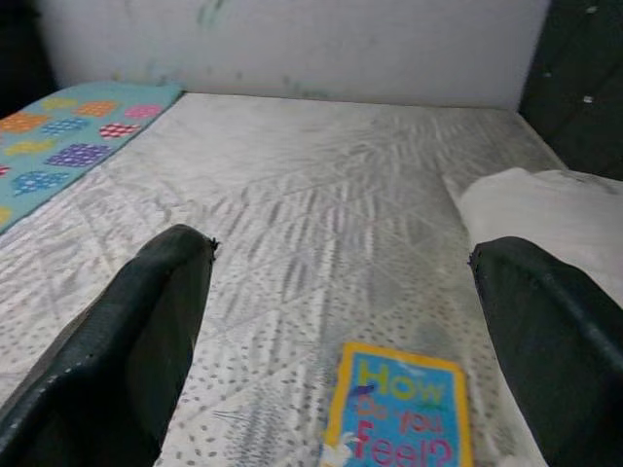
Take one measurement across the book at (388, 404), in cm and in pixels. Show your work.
Actual span ≈ 16.5 cm
Edge pixels: (331, 404), (467, 404)
Apparent span = 467 - 331 = 136 px
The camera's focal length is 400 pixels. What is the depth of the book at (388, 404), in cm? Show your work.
Depth = focal length × actual span / apparent span = 400 × 16.5 / 136 = 48.5 cm
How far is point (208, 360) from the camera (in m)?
0.532
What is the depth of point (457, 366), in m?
0.527
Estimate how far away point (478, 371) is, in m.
0.531
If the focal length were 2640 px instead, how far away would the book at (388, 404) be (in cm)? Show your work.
Depth = focal length × actual span / apparent span = 2640 × 16.5 / 136 = 320.3 cm
